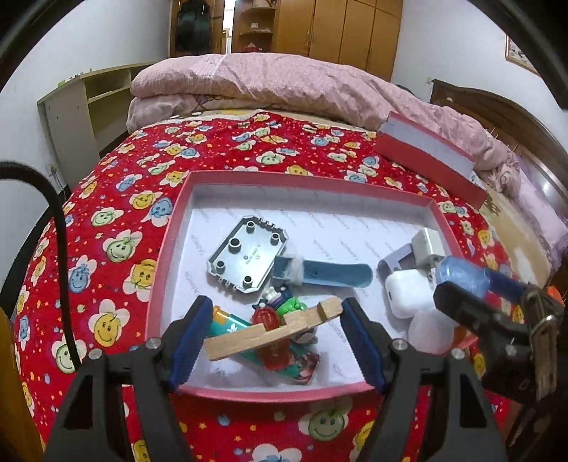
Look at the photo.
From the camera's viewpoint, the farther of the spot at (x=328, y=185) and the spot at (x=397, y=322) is the spot at (x=328, y=185).
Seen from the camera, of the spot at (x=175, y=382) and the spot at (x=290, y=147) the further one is the spot at (x=290, y=147).
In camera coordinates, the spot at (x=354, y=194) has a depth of 8.5 inches.
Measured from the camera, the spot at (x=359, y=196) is 8.5 inches away.
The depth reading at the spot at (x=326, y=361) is 5.3 inches.
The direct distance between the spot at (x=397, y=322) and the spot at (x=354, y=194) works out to 5.3 inches.
